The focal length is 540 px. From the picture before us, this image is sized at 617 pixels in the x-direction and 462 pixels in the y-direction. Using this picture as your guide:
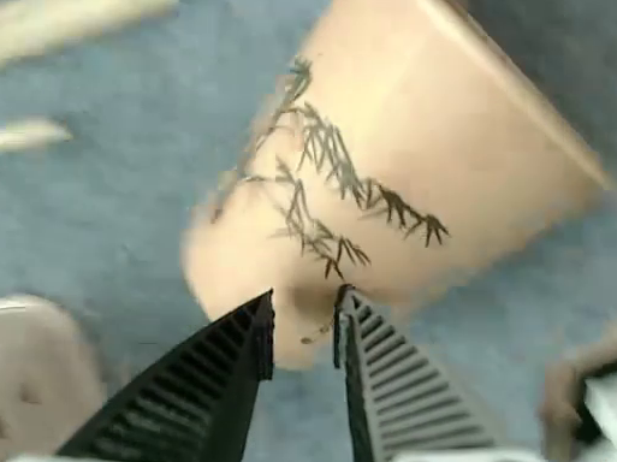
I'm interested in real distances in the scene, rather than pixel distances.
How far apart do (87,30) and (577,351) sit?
17.8 cm

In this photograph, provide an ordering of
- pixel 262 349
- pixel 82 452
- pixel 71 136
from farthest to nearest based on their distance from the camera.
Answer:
1. pixel 71 136
2. pixel 262 349
3. pixel 82 452

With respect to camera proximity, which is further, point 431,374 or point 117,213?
point 117,213

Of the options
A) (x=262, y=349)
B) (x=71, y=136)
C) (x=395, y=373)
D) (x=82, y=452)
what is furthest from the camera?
(x=71, y=136)

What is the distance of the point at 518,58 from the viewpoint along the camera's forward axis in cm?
14.7

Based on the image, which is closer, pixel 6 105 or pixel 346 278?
pixel 346 278

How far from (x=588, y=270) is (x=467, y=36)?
0.10 m

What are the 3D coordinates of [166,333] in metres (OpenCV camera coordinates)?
(-0.051, 0.037, 0.193)

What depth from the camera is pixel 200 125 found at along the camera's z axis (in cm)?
16.3

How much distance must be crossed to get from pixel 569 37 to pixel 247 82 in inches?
3.42

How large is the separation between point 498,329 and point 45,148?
15.6 cm

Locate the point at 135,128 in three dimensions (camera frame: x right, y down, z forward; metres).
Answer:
(-0.053, -0.032, 0.166)

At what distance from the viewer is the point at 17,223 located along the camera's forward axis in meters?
0.18

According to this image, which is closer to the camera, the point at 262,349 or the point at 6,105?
the point at 262,349

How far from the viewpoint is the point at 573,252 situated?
16.4 cm

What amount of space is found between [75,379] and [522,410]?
0.517 ft

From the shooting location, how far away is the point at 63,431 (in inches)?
7.34

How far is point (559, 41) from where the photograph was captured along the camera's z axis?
0.14m

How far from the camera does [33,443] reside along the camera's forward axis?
0.560 feet

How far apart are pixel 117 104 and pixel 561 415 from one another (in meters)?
0.17

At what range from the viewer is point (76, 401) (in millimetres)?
197

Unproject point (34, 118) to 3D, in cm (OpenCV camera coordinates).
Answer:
(-8.6, -3.5, 16.8)

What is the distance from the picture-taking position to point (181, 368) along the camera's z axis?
0.337 feet
